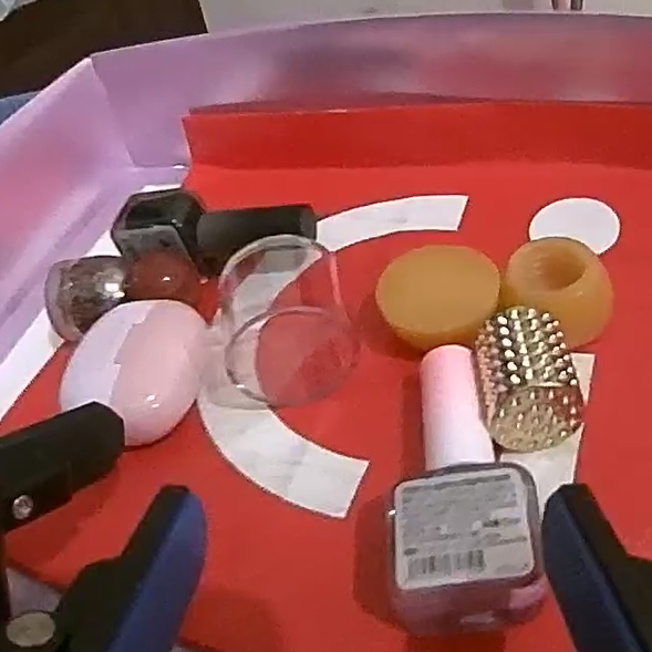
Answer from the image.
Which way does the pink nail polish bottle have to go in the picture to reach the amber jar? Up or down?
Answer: up
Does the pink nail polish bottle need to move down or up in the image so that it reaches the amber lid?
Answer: up
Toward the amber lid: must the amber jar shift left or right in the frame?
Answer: left
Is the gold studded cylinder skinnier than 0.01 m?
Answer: no
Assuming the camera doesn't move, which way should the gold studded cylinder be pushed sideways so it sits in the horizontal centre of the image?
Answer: left
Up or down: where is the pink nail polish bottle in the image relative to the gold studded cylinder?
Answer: down
